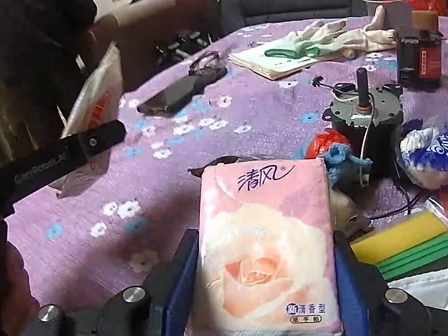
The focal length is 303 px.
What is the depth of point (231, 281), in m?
0.10
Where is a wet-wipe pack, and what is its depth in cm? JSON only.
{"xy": [95, 108], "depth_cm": 19.3}
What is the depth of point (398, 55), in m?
0.32
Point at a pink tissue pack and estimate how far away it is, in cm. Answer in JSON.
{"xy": [267, 250], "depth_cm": 10.4}
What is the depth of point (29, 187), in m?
0.11
